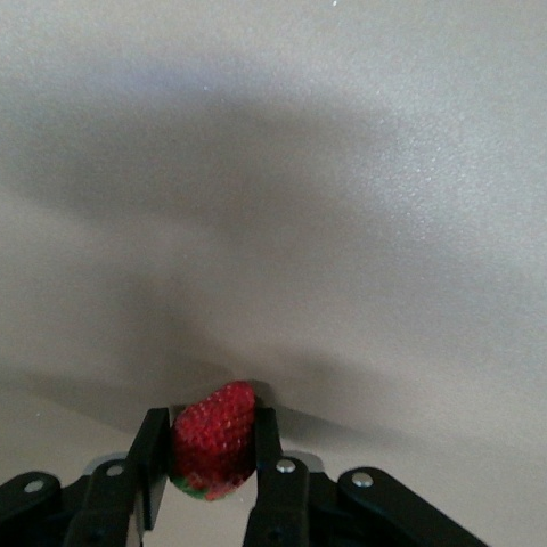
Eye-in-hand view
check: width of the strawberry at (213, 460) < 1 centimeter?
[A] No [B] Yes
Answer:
A
